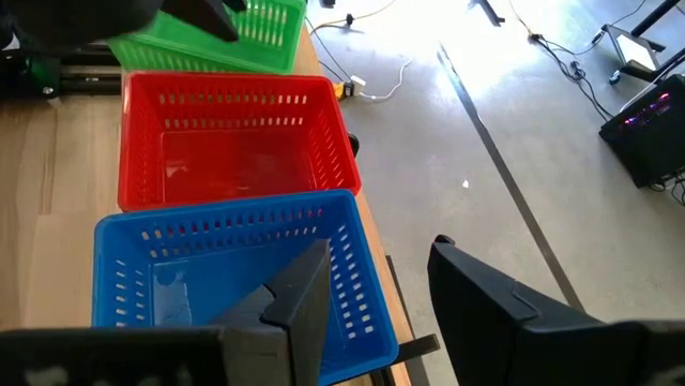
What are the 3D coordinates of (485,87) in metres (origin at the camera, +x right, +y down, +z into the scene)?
(0.890, -0.704, 2.302)

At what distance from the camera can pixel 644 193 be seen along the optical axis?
7.290 ft

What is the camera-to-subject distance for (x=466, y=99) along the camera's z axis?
2.17m

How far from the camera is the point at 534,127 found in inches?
87.90

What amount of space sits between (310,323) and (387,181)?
160.6cm

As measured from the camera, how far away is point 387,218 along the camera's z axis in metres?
1.56

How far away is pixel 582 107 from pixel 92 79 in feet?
9.63

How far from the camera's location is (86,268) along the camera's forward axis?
1.201 feet

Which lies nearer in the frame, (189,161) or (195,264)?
(195,264)

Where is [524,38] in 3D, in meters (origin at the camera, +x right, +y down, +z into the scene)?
(1.413, -1.265, 2.808)

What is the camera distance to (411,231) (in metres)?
1.56

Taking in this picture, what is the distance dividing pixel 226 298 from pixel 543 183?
2.11 m

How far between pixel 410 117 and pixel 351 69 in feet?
1.46

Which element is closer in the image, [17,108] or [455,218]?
[17,108]

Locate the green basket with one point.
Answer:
[253, 53]

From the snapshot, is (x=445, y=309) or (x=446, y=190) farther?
(x=446, y=190)

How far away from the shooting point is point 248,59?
1.335 ft

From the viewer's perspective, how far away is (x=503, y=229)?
1.73 metres
